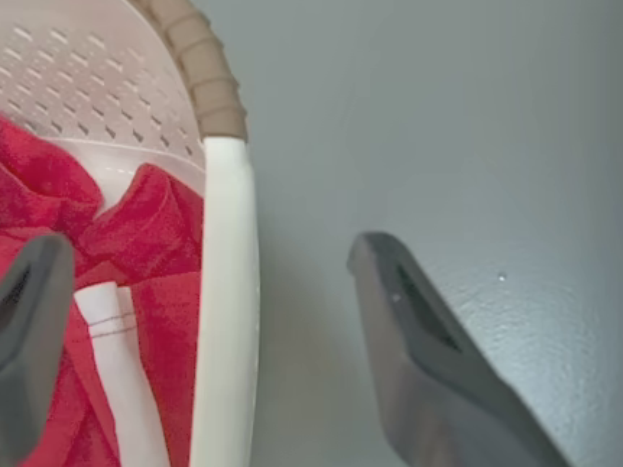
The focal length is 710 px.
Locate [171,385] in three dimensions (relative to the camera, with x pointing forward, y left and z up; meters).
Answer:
(0.258, 0.051, -0.056)

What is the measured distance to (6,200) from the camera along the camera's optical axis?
0.846 feet

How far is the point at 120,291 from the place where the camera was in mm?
242

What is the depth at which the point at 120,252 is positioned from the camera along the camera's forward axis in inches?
10.28

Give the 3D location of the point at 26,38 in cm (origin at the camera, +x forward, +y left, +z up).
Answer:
(20.5, 8.7, 6.0)

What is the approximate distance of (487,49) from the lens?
0.265 m

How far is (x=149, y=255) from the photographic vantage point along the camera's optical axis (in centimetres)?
26.2

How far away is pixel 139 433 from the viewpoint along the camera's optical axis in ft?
0.811

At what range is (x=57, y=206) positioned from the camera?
253 mm

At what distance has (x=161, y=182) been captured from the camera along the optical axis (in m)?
0.262

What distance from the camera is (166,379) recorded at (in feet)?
0.843
